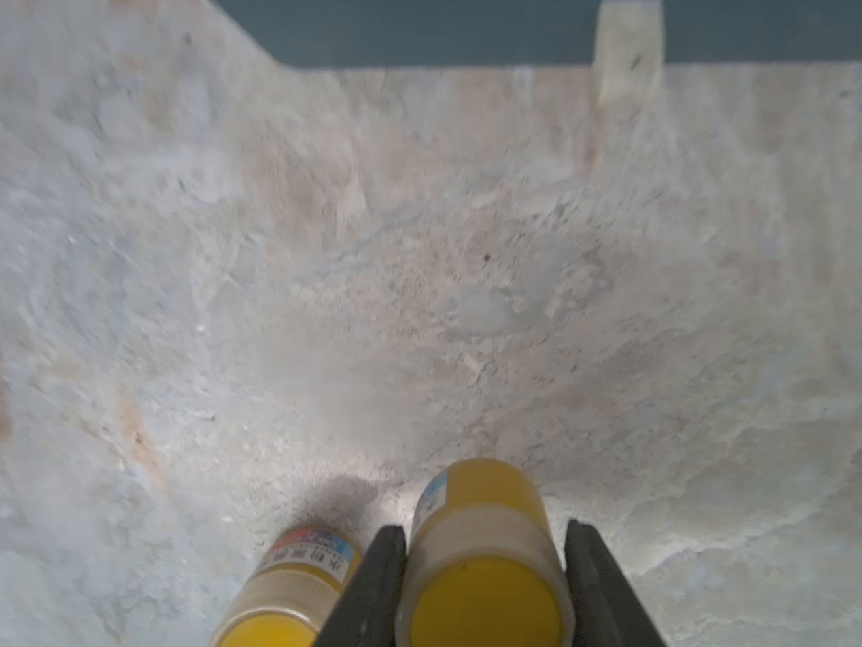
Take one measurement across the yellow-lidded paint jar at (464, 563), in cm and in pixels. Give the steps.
Real span: about 2.6 cm
Endpoints: (407, 563), (560, 563)
Span in the image = 560 - 407 = 153 px
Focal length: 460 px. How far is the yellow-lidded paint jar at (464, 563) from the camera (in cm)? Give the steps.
Depth = focal length * real span / span in the image = 460 * 2.6 / 153 = 7.8 cm
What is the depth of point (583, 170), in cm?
14.0
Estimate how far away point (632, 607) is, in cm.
6.9
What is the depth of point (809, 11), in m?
0.106
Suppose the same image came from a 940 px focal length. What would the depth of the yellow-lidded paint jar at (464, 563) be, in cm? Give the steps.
Depth = focal length * real span / span in the image = 940 * 2.6 / 153 = 16.0 cm
